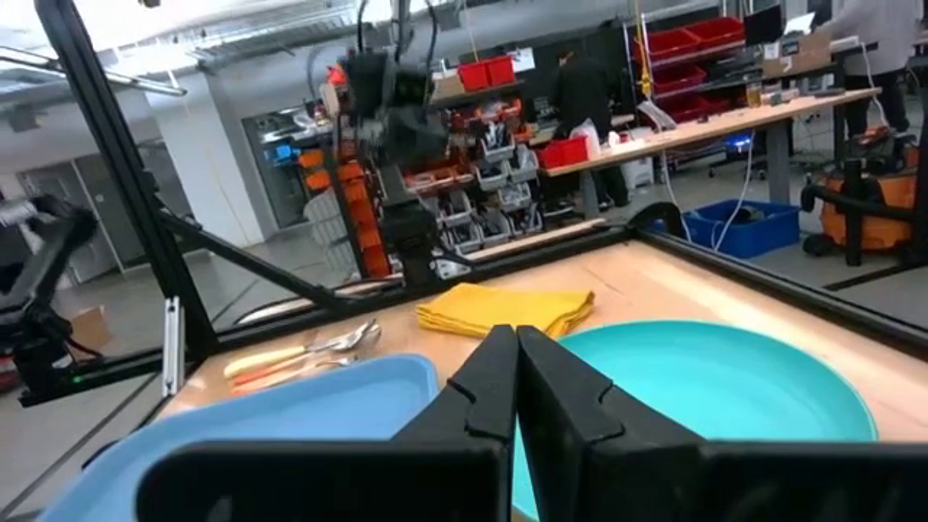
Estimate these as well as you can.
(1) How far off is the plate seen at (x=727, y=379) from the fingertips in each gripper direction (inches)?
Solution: 7.4 inches right / 6.0 inches down / 8.1 inches forward.
